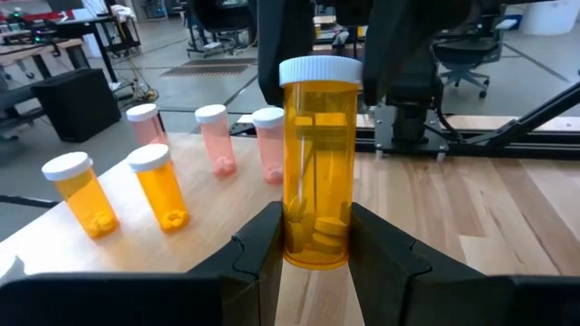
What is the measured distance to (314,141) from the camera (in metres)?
0.089

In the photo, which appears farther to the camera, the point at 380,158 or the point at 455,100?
the point at 455,100

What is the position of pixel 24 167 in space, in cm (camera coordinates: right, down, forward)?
(-228.2, 2.1, 248.0)

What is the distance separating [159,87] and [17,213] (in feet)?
8.056

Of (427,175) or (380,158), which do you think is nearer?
(427,175)

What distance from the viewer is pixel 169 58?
517.5 centimetres

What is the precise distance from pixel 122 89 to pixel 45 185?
6.321ft

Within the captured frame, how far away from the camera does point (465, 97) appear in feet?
9.056

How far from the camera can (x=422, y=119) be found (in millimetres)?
525

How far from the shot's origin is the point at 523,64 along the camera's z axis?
3387 millimetres

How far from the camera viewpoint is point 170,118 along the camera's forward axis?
3.099 metres

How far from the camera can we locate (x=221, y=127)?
0.861 ft

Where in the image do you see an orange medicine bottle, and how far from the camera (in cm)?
(315, 163), 8.9 cm

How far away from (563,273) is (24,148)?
12.614 ft

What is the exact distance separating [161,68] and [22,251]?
5318 millimetres

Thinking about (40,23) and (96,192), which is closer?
(96,192)

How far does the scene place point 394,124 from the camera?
0.552 meters

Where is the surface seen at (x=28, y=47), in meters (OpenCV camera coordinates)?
(-2.606, -1.168, 2.875)
